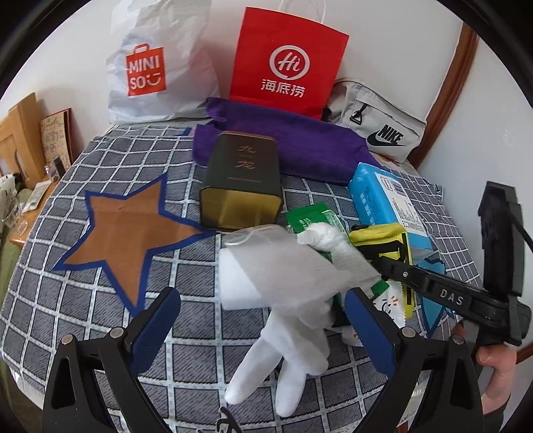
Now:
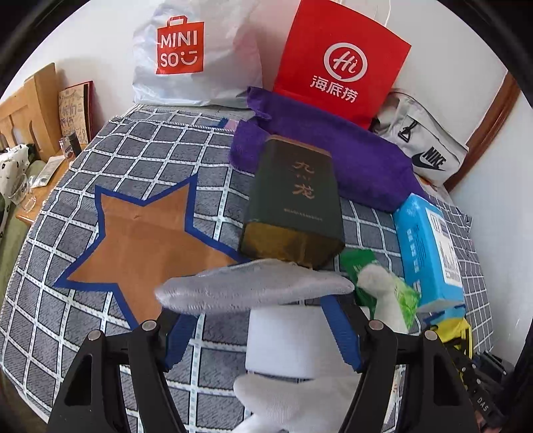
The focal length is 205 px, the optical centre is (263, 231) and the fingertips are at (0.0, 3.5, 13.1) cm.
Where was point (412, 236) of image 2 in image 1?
[365, 198]
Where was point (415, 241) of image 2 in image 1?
[368, 202]
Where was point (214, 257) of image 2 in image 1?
[182, 230]
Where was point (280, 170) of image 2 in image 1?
[227, 153]
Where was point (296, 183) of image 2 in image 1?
[240, 160]
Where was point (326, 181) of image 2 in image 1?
[267, 157]
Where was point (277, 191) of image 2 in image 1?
[223, 167]
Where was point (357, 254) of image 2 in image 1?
[303, 211]
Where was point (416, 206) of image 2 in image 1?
[365, 172]
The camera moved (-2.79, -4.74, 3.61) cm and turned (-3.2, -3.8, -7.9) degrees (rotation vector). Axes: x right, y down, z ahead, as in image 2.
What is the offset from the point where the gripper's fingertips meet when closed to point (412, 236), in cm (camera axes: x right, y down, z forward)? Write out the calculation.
Match in image 1: (365, 198)
Lens distortion: too large to triangulate
Depth: about 22.3 cm
Right of the camera: about 20.2 cm
Down from the camera: about 0.7 cm
Offset = (right, down, depth) - fingertips = (20.2, 0.7, 22.3) - (0.0, 3.5, 13.1) = (20.2, -2.8, 9.2) cm
Between the fingers? no
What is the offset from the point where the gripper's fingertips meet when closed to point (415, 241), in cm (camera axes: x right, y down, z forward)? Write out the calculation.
Match in image 1: (368, 202)
Lens distortion: too large to triangulate
Depth: about 21.5 cm
Right of the camera: about 20.0 cm
Down from the camera: about 1.4 cm
Offset = (right, down, depth) - fingertips = (20.0, 1.4, 21.5) - (0.0, 3.5, 13.1) = (20.0, -2.1, 8.4) cm
Between the fingers? no
